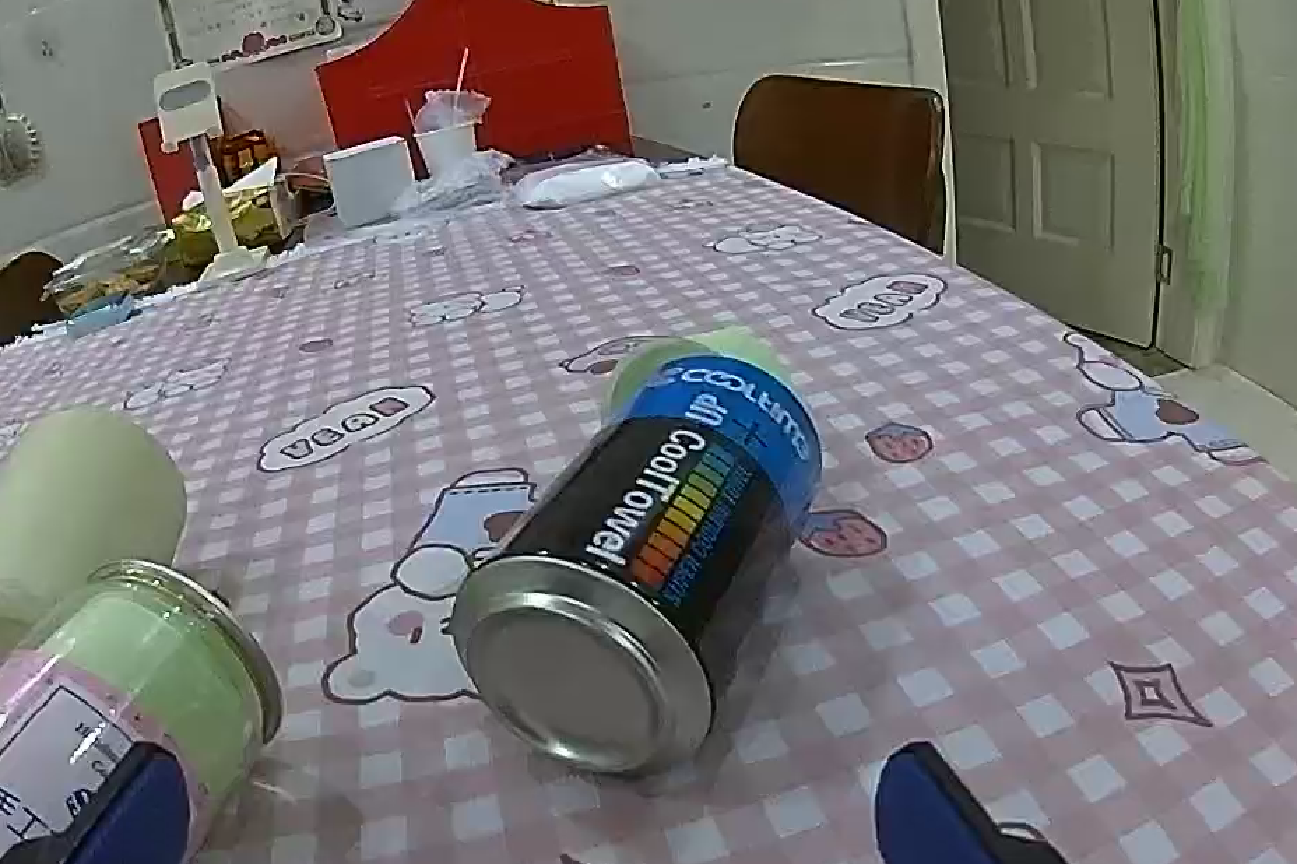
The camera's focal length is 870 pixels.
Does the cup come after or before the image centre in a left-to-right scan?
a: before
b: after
a

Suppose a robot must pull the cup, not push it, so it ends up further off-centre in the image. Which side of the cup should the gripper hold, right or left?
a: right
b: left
b

